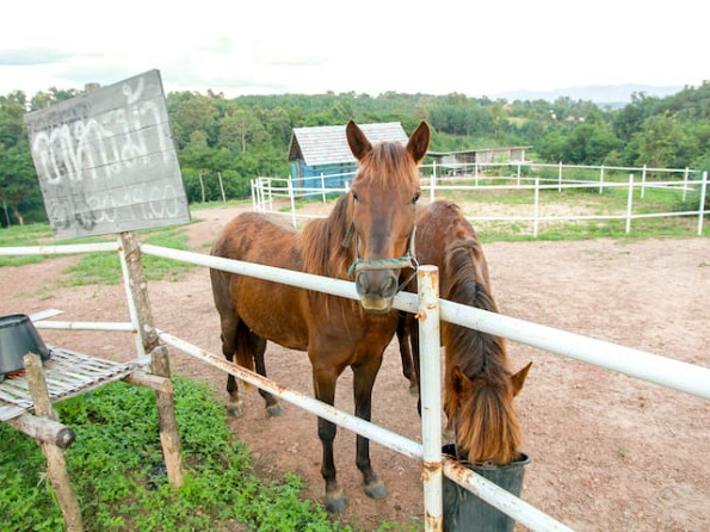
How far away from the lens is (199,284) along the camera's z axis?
7860 millimetres

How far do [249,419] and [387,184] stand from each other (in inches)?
105

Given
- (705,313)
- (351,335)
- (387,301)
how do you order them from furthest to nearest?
1. (705,313)
2. (351,335)
3. (387,301)

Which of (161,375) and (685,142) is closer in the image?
(161,375)

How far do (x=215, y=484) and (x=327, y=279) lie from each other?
66.0 inches

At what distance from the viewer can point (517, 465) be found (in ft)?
5.14

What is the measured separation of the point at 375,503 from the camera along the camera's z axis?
2.66 meters

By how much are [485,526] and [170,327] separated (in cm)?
513

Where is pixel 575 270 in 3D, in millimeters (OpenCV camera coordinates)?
(3876, 73, 7350)

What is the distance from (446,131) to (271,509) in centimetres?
7631

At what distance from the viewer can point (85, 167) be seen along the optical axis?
291 cm

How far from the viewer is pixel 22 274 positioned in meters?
9.32

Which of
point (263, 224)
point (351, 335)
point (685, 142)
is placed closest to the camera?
point (351, 335)

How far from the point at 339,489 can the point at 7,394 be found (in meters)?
1.90

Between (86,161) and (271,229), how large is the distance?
1.30 m

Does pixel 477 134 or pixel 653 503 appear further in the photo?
pixel 477 134

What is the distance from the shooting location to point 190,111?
56.8 m

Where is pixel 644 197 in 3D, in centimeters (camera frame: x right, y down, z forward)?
(1171, -277, 1681)

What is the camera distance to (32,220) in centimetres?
3210

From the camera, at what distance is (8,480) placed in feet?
8.70

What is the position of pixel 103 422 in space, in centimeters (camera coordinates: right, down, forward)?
(-189, 118, 328)

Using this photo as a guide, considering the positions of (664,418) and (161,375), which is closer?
(161,375)

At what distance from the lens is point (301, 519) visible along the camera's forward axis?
243 cm
